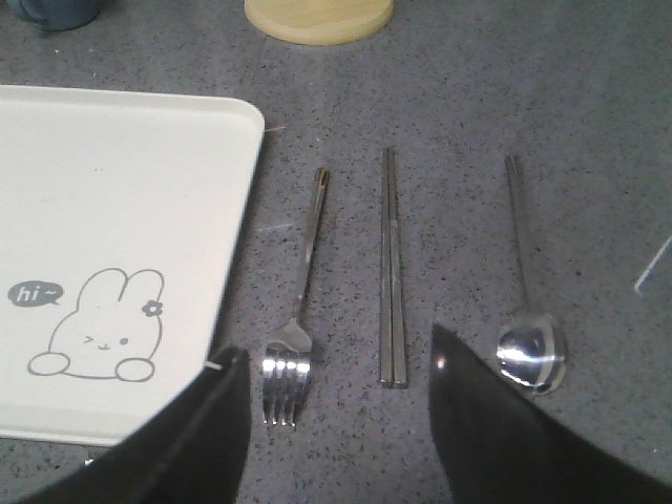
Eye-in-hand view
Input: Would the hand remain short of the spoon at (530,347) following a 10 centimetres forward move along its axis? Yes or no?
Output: yes
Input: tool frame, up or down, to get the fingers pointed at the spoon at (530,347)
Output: down
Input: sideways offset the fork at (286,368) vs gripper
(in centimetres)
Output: left by 2.8 centimetres
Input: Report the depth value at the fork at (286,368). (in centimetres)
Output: roughly 26.9 centimetres
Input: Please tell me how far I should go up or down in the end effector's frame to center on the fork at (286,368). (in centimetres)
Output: down by 8.6 centimetres
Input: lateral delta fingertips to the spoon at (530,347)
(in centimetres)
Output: right by 10.4 centimetres
